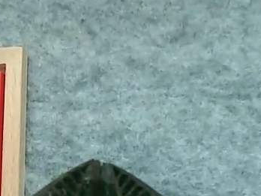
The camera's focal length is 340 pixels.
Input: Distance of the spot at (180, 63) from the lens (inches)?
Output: About 7.8in.
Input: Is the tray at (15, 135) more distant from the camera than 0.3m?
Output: no
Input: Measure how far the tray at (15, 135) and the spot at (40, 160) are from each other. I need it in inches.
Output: ~0.8in
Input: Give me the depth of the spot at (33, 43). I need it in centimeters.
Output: About 20.5cm from the camera.
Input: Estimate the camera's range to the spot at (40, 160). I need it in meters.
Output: I'd estimate 0.188m.
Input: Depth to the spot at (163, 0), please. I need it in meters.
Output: It's roughly 0.207m from the lens.
